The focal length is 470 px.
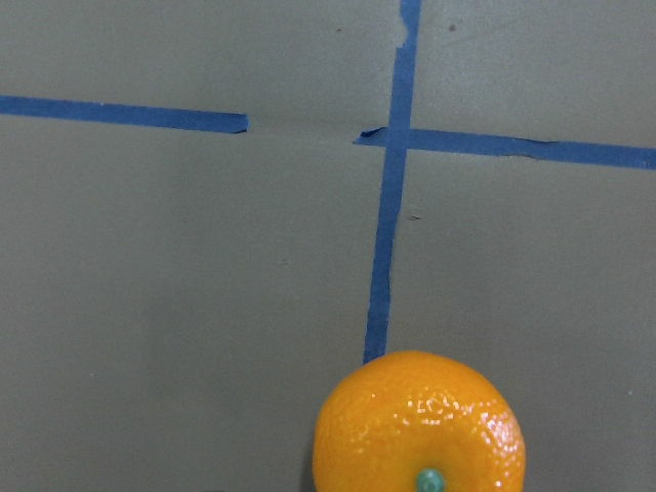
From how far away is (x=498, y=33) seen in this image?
23.0 cm

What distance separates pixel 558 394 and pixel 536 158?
0.349 feet

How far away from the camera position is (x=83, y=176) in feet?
0.768

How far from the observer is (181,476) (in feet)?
0.695

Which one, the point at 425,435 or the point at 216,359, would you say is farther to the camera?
the point at 216,359

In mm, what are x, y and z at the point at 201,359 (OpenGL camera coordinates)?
(-59, -53, -218)

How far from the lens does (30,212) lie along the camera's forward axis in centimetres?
23.4

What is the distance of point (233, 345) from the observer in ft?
0.716

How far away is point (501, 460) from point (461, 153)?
5.21 inches

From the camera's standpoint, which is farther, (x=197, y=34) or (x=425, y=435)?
(x=197, y=34)

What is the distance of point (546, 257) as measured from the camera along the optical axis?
0.215 m

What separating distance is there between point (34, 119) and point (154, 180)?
0.073 metres

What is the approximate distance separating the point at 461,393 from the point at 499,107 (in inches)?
5.34

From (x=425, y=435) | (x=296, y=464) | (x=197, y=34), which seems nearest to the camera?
(x=425, y=435)

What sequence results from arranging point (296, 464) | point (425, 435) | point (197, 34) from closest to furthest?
point (425, 435)
point (296, 464)
point (197, 34)

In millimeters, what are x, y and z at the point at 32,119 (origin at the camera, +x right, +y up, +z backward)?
(-151, 64, -240)

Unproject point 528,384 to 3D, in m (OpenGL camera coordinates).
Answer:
(0.087, -0.062, -0.208)

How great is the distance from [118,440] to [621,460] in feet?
0.727

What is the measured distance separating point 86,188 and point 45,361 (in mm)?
85

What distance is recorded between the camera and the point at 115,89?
239 millimetres

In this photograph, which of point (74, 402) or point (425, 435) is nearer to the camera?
point (425, 435)

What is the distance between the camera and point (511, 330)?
0.211 metres

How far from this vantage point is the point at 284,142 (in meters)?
0.230
